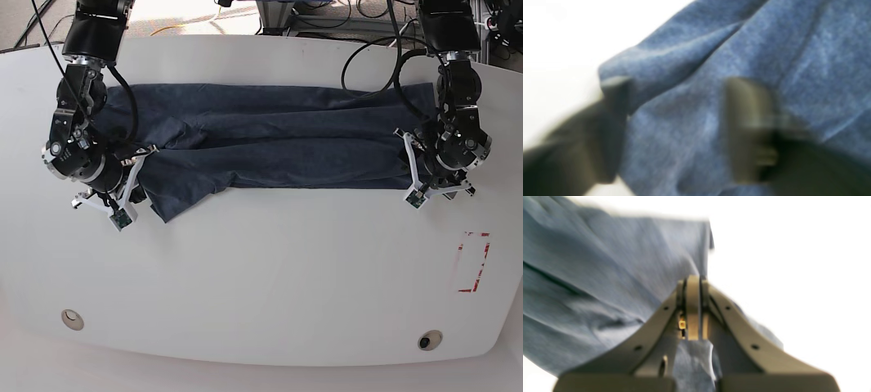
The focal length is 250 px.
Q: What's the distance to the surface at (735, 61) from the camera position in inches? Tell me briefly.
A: Close to 5.0 inches.
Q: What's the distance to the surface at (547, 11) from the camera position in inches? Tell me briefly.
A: Close to 7.0 inches.
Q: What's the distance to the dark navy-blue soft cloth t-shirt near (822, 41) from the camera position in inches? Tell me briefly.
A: Close to 4.7 inches.
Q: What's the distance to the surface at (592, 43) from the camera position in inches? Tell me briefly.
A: Close to 6.8 inches.
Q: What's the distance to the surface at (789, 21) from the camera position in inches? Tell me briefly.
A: Close to 4.7 inches.
